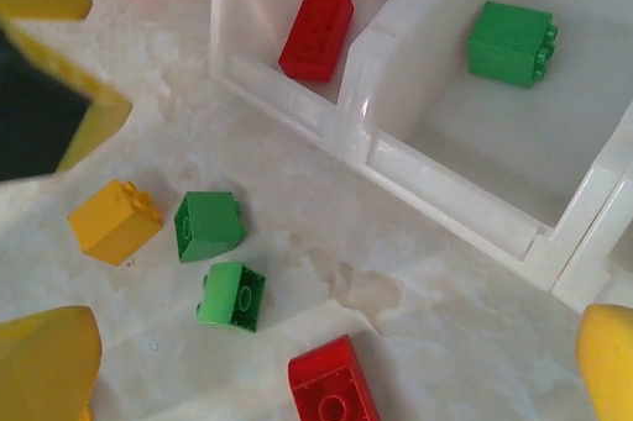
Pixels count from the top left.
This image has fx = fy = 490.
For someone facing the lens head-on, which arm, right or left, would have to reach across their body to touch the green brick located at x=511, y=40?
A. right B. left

A.

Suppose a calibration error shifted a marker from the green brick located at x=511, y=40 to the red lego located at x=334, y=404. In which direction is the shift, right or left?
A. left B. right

A.

